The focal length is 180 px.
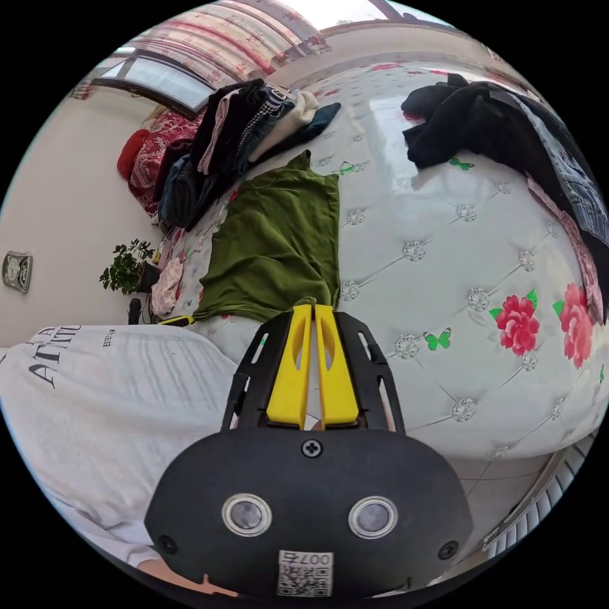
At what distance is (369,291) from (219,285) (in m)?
0.47

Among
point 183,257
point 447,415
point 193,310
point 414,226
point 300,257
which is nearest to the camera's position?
point 447,415

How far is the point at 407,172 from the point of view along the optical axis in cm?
28.0

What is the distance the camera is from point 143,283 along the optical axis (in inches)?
40.03

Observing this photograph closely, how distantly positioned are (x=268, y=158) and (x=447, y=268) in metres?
0.82

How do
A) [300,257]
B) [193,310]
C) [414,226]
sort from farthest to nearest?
[193,310], [300,257], [414,226]

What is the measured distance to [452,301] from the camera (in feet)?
0.72

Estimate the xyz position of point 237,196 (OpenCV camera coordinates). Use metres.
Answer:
(-0.282, -0.490, 0.655)

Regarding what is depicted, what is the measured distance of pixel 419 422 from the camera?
0.686 feet

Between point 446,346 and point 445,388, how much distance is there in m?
0.06

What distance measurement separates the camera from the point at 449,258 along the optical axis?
0.23 meters

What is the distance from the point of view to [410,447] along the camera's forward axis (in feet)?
0.13

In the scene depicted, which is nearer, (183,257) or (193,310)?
(193,310)

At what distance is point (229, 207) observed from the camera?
2.182 feet

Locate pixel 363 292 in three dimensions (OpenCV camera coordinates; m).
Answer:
(0.108, -0.030, 0.303)

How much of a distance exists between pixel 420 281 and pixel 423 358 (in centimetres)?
12.1

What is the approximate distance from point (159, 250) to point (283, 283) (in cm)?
169.3

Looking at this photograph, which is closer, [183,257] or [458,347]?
[458,347]

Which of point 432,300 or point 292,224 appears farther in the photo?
point 292,224

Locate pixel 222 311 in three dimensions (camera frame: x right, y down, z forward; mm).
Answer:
(-244, 5, 511)

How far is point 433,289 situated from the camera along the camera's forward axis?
23.8cm

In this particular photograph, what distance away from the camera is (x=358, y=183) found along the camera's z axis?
0.35 m

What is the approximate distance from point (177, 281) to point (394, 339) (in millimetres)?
1059
